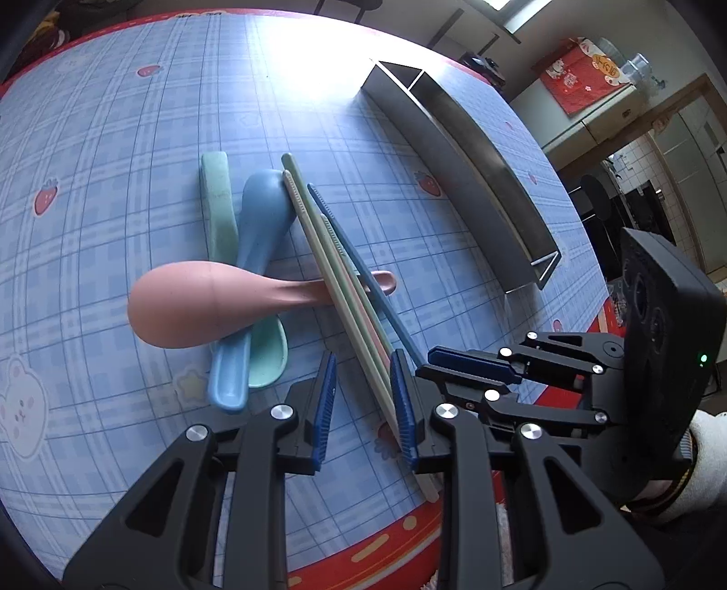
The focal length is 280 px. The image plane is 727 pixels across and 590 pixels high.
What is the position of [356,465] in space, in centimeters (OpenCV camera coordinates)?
(-0.4, 10.0, 13.9)

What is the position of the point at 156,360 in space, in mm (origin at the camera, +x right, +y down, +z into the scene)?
(-105, 35, 110)

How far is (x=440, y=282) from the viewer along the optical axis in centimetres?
21.0

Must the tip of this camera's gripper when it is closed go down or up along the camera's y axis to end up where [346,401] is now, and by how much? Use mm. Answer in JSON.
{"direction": "down", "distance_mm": 27}

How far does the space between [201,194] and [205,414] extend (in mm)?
127

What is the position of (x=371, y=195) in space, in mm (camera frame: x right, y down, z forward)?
(6, -73, 205)

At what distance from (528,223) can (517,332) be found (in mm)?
127

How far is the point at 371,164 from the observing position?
21.8 centimetres

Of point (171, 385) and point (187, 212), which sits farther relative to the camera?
point (187, 212)

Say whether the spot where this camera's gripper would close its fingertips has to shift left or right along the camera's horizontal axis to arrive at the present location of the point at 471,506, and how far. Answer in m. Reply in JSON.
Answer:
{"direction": "right", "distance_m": 0.023}

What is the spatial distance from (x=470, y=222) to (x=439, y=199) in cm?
3.7

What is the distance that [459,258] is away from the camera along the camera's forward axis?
22.8cm

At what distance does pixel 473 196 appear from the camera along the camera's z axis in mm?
226

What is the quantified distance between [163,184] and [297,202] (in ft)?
0.31

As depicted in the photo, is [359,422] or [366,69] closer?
[359,422]

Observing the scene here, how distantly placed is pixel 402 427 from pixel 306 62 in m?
0.35

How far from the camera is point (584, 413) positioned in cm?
9.1

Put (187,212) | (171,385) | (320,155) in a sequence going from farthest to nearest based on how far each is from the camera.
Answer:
1. (320,155)
2. (187,212)
3. (171,385)

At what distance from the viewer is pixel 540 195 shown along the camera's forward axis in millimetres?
387

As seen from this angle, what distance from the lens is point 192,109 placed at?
157 millimetres

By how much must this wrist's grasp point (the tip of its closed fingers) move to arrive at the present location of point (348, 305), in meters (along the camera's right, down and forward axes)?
(-0.008, -0.028, 0.017)

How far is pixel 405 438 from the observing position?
77mm

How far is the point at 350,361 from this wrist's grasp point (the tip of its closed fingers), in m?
0.03

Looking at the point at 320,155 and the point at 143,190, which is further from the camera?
the point at 320,155

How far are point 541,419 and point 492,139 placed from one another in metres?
0.43

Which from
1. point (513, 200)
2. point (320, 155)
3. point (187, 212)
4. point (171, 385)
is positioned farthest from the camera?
point (513, 200)

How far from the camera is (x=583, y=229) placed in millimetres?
472
